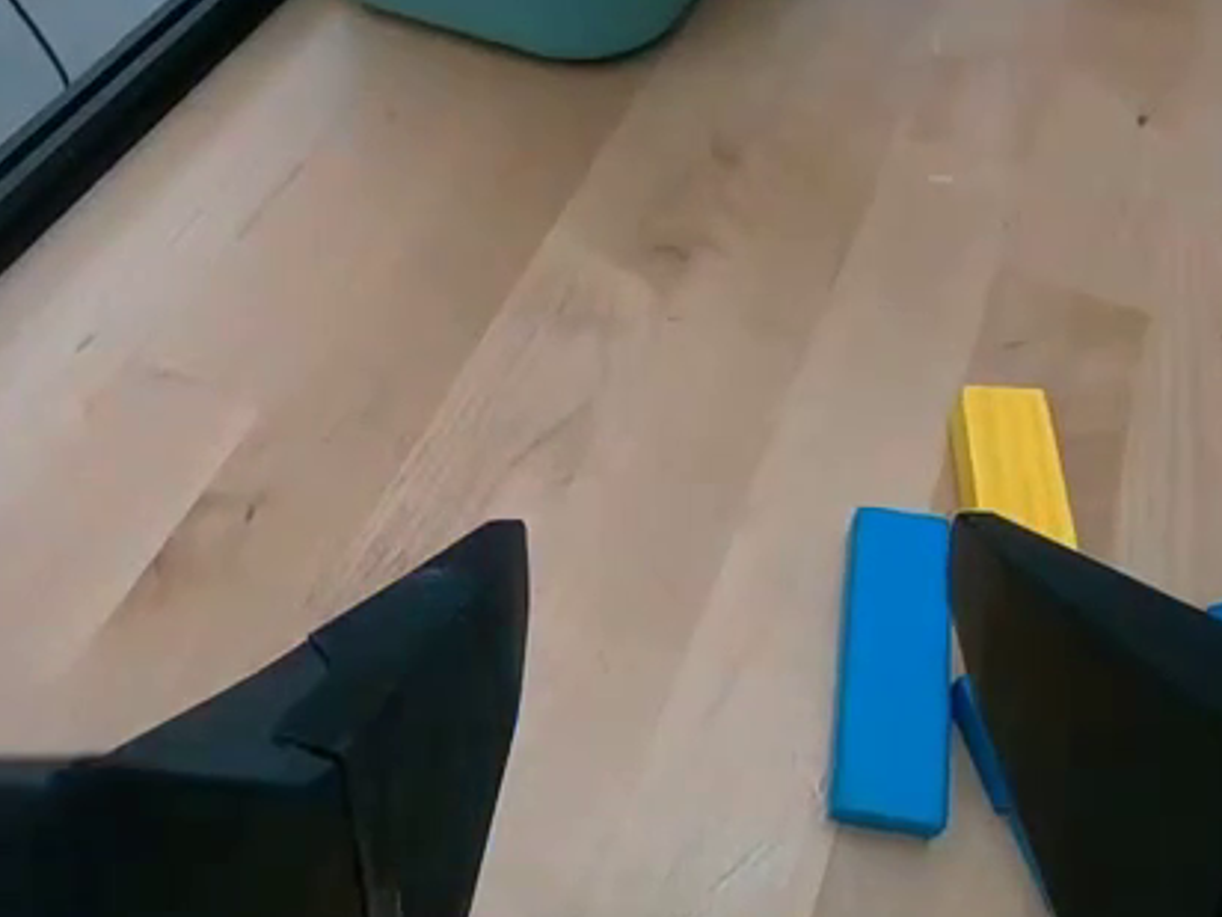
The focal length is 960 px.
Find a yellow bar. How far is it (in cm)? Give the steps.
Pixel: (1009, 476)
Edge pixels: (959, 480), (1057, 459)
Span in pixels = sqrt((1057 - 959)^2 + (480 - 459)^2) = 100 px
Physical span ≈ 2.7 cm
Distance = focal length * physical span / span in pixels = 960 * 2.7 / 100 = 25.9 cm
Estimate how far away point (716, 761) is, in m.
0.225
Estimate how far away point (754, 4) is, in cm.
39.0
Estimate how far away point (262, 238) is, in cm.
31.9
